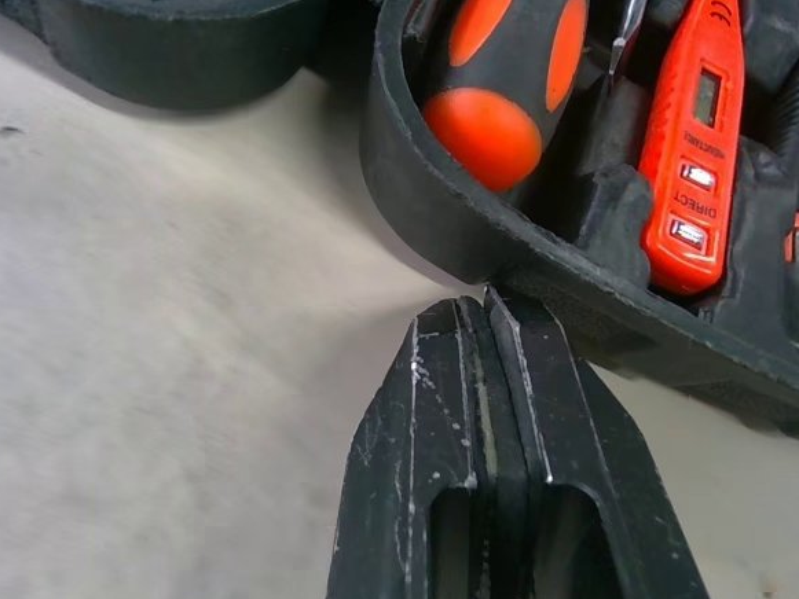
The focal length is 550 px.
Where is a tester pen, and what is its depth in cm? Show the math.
Location: (695, 135)
Edges: (650, 119), (739, 128)
Size in the image = √((739 − 650)² + (128 − 119)²) = 89 px
Physical size ≈ 1.9 cm
Depth = focal length × physical size / size in the image = 550 × 1.9 / 89 = 11.7 cm
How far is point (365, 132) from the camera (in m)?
0.10
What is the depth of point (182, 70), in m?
0.09
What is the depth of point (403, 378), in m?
0.07
